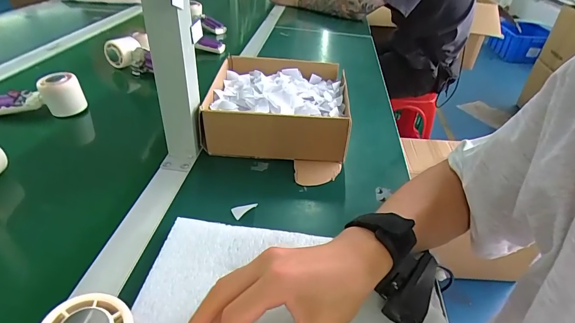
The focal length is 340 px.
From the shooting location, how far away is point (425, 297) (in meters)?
0.293

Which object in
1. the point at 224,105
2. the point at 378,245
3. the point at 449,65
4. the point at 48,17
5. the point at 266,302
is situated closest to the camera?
the point at 266,302

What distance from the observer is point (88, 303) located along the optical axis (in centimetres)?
23.7

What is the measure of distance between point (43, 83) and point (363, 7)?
3.284 ft

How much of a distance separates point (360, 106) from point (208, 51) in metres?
0.417

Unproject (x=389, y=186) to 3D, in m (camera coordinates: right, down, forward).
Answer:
(0.137, 0.033, 0.461)

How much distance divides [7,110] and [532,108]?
0.687 metres

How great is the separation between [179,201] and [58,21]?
1.125 metres

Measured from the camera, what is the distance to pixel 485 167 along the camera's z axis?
1.051 feet

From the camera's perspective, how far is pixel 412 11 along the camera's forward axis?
1.204 m

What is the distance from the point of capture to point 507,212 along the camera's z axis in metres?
0.338

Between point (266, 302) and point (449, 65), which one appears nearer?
point (266, 302)

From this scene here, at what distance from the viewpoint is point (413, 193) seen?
14.24 inches

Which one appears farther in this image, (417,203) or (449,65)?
(449,65)

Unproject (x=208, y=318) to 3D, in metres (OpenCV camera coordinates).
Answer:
(-0.055, 0.110, 0.241)

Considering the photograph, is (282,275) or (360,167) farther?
(360,167)

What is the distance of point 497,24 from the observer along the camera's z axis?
171.0cm

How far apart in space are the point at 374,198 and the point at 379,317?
6.64 inches

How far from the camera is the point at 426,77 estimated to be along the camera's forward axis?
1347mm

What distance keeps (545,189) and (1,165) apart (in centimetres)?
56.8

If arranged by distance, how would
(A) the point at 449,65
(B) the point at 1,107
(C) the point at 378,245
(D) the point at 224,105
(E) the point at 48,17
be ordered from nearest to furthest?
1. (C) the point at 378,245
2. (D) the point at 224,105
3. (B) the point at 1,107
4. (E) the point at 48,17
5. (A) the point at 449,65

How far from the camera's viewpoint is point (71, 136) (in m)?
0.597

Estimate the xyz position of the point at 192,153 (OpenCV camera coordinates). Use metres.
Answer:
(-0.133, -0.012, 0.481)
